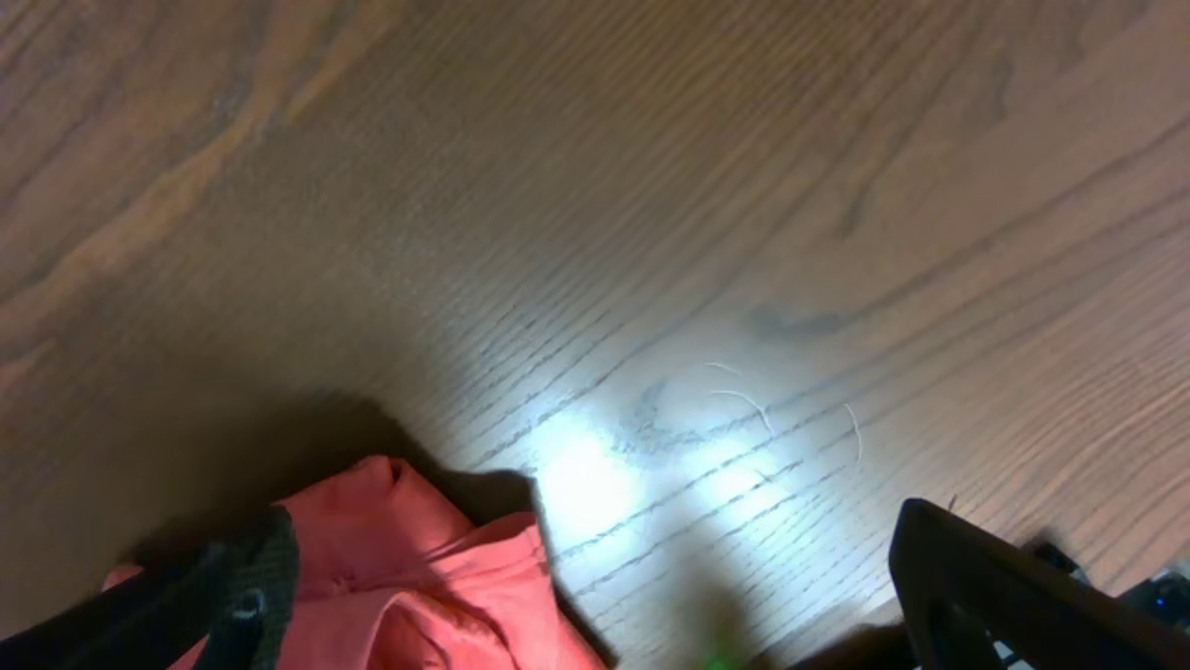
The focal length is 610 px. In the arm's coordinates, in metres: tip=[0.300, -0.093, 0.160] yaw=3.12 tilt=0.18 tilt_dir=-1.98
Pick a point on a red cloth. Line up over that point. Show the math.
Red cloth: at (423, 587)
Where the gripper would land: (564, 309)
Gap right in the picture ≈ -0.064 m
Gap up in the picture ≈ -0.119 m
Picture right, in the arm's axes = (cos(yaw), sin(yaw)) = (cos(3.12), sin(3.12)) = (-1.000, 0.022)
Picture up, in the arm's axes = (-sin(yaw), cos(yaw)) = (-0.022, -1.000)
Move = gap right × picture right + gap up × picture up = -0.064 × (-1.000, 0.022) + (-0.119) × (-0.022, -1.000) = (0.067, 0.118) m
Goal = tip + move = (0.300, -0.093) + (0.067, 0.118) = (0.367, 0.025) m
Length of the move = √(0.067² + 0.118²) = 0.136 m
Already lined up (within 0.02 m)? 0.136 ≥ 0.02, so no
